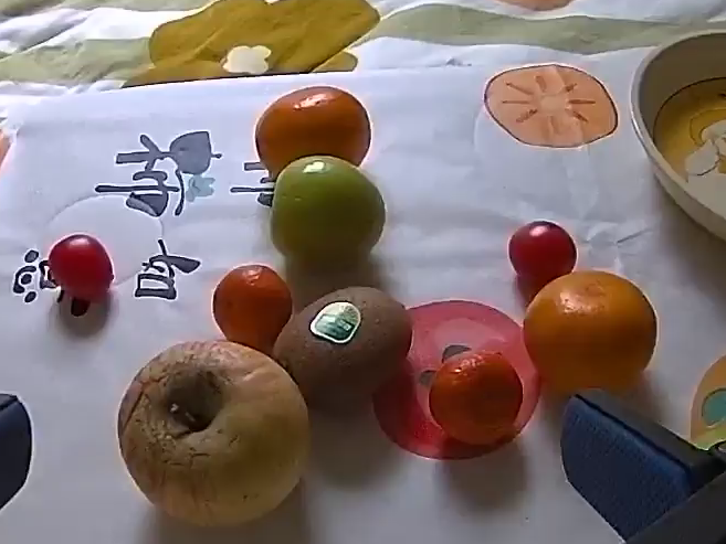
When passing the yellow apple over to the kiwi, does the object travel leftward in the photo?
no
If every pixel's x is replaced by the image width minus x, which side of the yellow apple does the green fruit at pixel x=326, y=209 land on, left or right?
left
